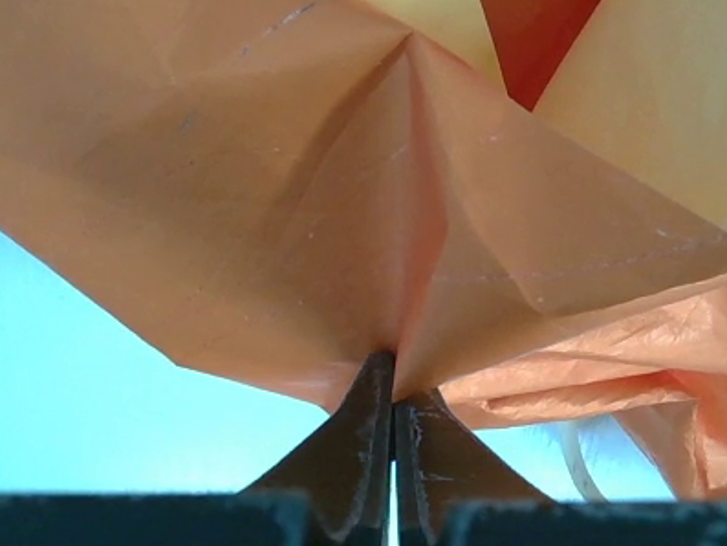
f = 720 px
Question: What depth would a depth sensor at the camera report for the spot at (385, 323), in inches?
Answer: 5.2

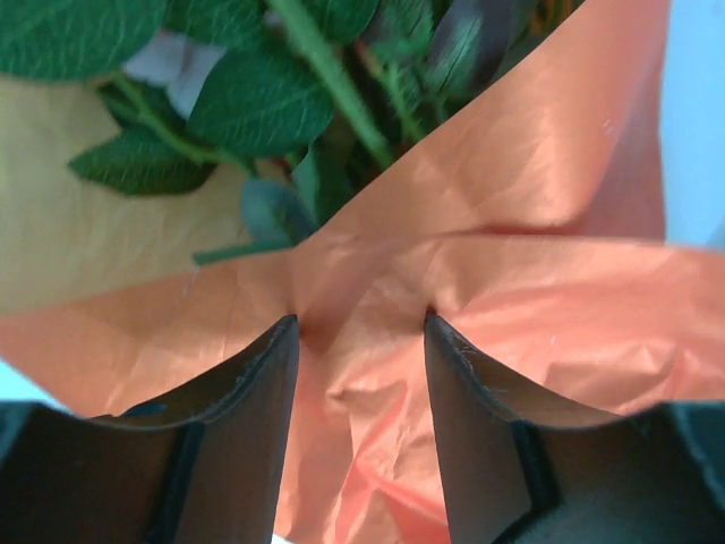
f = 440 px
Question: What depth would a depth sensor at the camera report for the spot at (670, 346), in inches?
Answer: 6.5

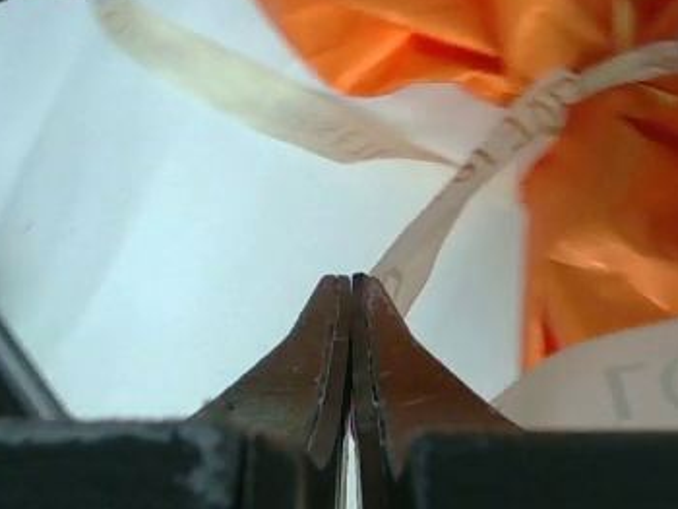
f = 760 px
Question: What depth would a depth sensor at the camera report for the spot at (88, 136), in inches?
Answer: 15.0

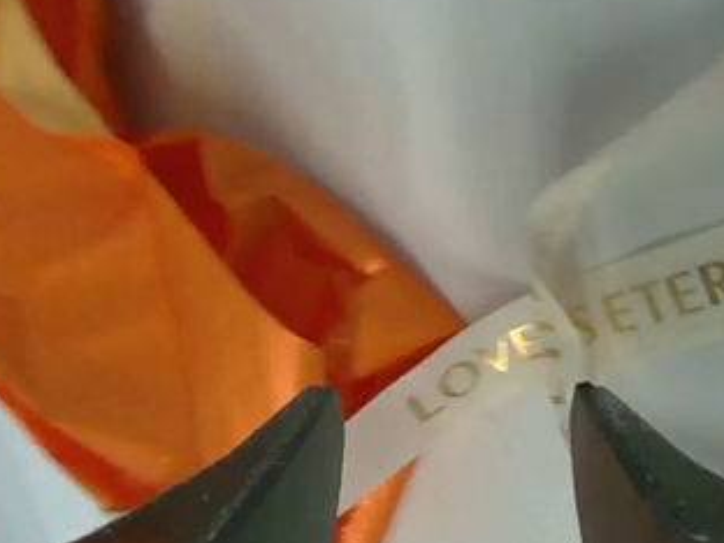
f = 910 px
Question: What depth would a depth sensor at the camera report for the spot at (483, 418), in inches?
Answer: 10.3

